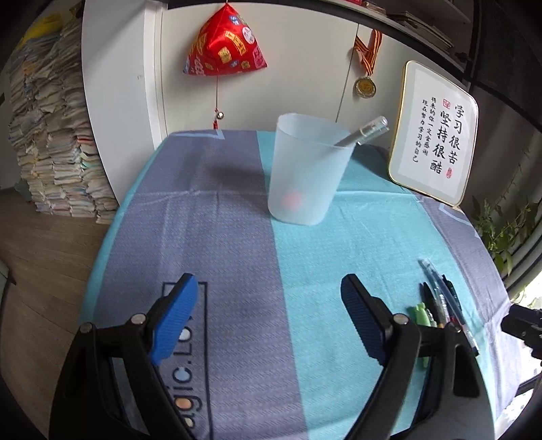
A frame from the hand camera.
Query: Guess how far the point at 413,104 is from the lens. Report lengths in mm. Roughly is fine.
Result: About 254 mm.
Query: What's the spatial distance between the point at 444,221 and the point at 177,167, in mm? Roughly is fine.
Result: About 431 mm.
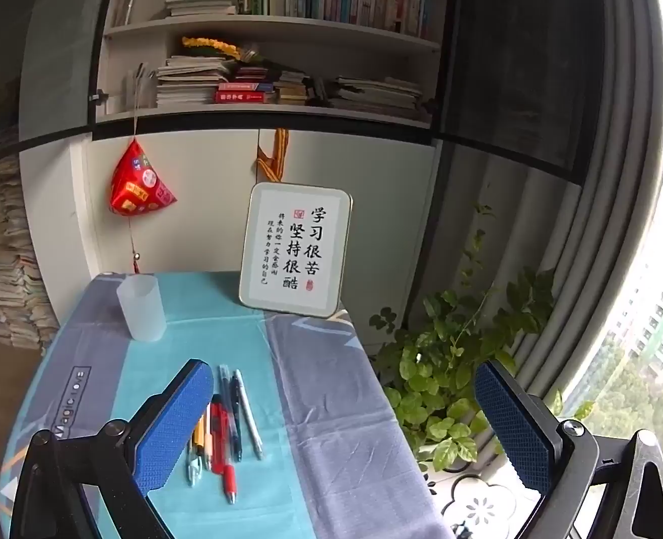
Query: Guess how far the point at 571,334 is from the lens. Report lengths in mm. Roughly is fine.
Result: About 506 mm.
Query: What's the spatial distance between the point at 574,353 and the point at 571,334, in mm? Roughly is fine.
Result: About 43 mm.
